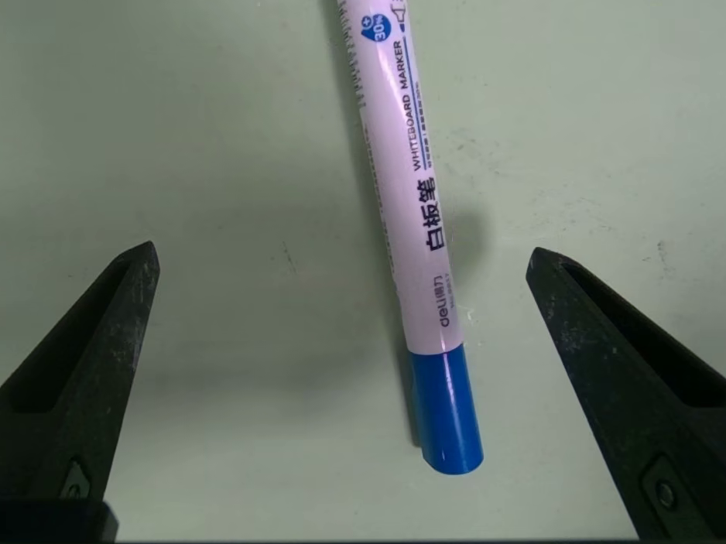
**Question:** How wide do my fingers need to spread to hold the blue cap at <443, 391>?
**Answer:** 1.6 cm

